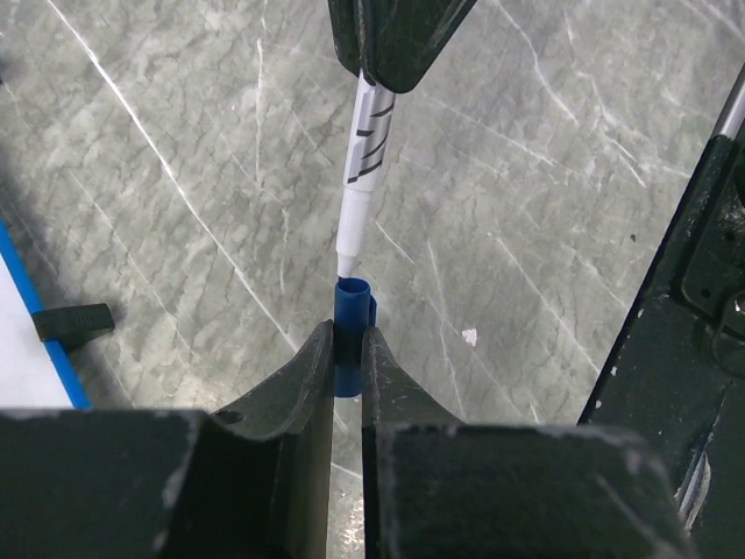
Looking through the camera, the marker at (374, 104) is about 11.2 centimeters away.
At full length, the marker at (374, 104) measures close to 5.6 centimeters.
